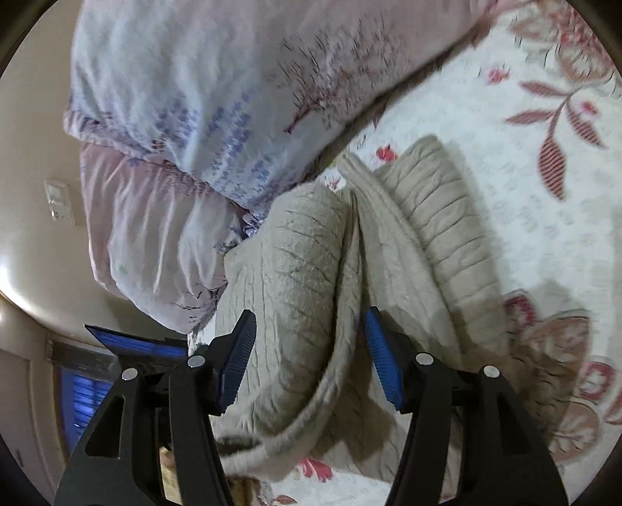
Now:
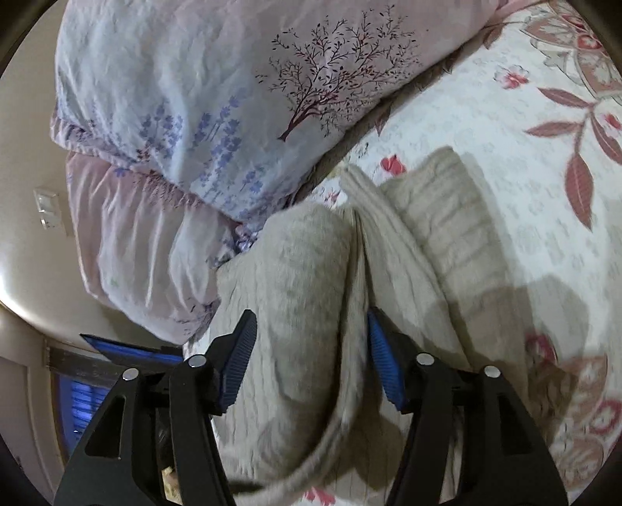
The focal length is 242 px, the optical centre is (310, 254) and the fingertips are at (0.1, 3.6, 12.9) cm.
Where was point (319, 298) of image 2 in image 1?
[317, 260]
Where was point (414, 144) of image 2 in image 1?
[405, 136]
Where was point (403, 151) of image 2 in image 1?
[396, 142]
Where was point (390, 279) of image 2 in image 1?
[381, 249]
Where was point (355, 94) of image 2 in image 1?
[353, 91]
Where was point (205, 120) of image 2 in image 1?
[219, 113]
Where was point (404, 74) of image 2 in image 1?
[397, 73]
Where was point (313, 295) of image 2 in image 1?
[312, 258]
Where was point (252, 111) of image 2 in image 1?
[261, 106]
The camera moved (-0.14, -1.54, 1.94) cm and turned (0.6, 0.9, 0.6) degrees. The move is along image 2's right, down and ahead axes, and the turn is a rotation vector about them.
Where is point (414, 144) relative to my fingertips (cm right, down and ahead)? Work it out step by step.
In image 1: (405, 136)
Lens distortion: noticeable, but triangulation still works here
Corrected for the turn = (405, 136) rotated by (-0.6, -0.9, -0.6) degrees = (399, 139)
Shift in x = 399 - 414 = -15 px
Pixels from centre = 399 - 310 = 89 px
Depth = (focal length · move right - pixels from centre · move ahead) / shift = (242 · (-0.14) - 89 · 1.94) / (-15) = (-33.88 - 172.66) / (-15) = -206.54 / (-15) = 13.8 cm
Right of the camera ≈ 6.9 cm
Down from the camera ≈ -7.2 cm
From the fingertips = (right, down, depth) - fingertips = (6.9, -7.2, 13.8) - (0.1, 3.6, 12.9) = (6.8, -10.8, 0.9) cm
Is that point where the fingertips would close? no
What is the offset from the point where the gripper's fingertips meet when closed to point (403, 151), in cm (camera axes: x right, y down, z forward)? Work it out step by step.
In image 1: (396, 142)
Lens distortion: noticeable, but triangulation still works here
Corrected for the turn = (396, 142) rotated by (-0.6, -0.9, -0.6) degrees = (390, 145)
Shift in x = 390 - 403 = -13 px
Pixels from centre = 390 - 310 = 80 px
Depth = (focal length · move right - pixels from centre · move ahead) / shift = (242 · (-0.14) - 80 · 1.94) / (-13) = (-33.88 - 155.2) / (-13) = -189.08 / (-13) = 14.5 cm
Right of the camera ≈ 6.4 cm
Down from the camera ≈ -7.0 cm
From the fingertips = (right, down, depth) - fingertips = (6.4, -7.0, 14.5) - (0.1, 3.6, 12.9) = (6.3, -10.6, 1.6) cm
Is that point where the fingertips would close? no
